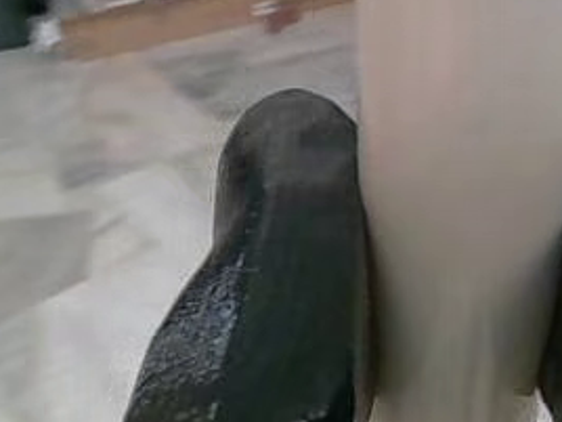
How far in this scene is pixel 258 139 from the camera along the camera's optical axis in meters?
0.087

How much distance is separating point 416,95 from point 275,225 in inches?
0.62

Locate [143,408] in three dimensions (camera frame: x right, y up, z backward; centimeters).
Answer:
(-1.0, -1.4, -6.5)

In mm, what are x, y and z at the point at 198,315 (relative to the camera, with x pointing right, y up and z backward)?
(-6, -8, -68)

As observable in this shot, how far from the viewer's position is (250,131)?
93mm

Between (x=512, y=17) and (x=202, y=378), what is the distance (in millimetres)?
34

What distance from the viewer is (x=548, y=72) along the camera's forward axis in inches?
2.52

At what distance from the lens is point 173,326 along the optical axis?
0.231ft

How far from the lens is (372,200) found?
77mm

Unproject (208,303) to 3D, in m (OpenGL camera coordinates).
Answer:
(-0.005, -0.007, -0.068)

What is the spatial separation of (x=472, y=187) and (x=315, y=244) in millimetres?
14

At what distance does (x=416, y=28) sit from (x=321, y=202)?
0.059 ft

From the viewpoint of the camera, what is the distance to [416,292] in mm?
79

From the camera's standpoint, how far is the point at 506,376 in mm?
86

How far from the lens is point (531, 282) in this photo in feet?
0.255

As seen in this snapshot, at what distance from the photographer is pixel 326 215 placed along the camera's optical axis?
73 millimetres
